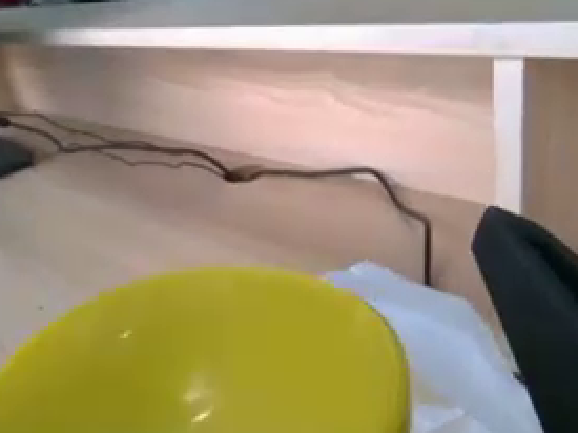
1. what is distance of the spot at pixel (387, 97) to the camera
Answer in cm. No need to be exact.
66 cm
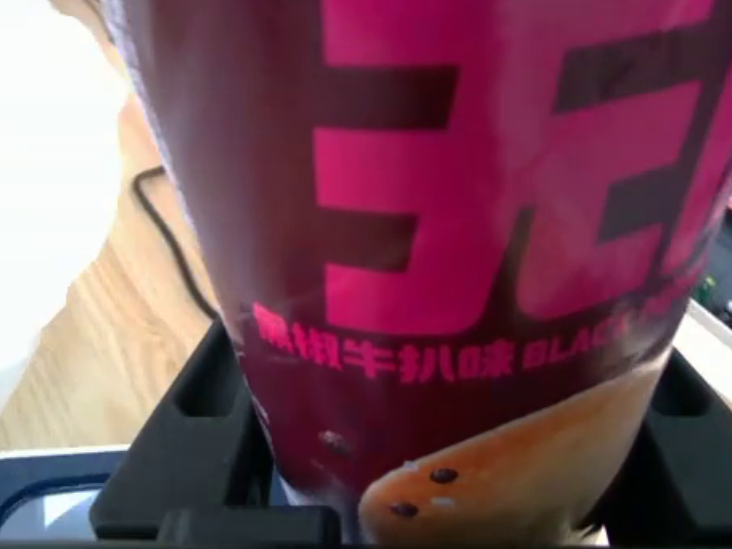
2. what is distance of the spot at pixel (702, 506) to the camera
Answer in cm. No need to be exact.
6 cm
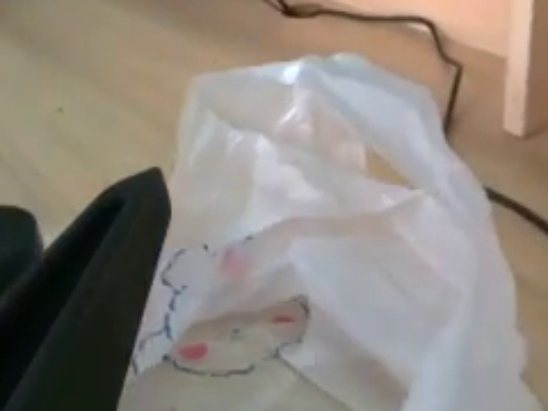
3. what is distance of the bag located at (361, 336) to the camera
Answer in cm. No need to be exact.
32 cm
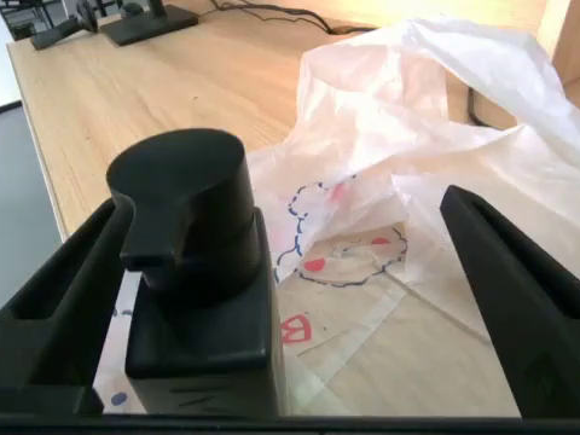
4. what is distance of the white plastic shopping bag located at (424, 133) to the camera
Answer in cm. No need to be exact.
22 cm
